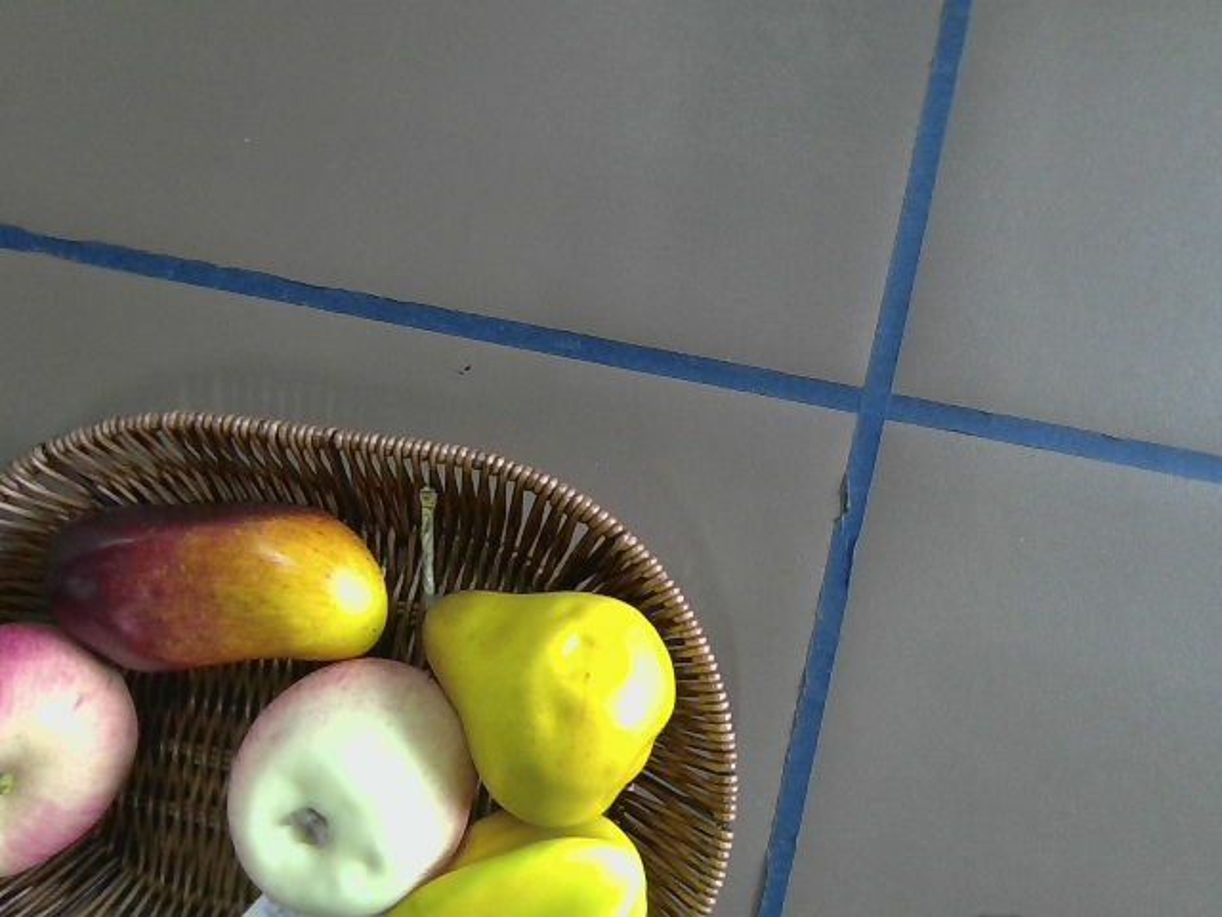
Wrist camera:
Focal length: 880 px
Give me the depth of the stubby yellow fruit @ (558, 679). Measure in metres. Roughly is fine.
around 0.27 m
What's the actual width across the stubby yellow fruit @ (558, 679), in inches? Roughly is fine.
around 3 in
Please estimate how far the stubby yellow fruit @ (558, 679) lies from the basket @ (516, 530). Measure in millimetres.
around 78 mm
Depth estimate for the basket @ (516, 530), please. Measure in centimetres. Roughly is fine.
around 33 cm
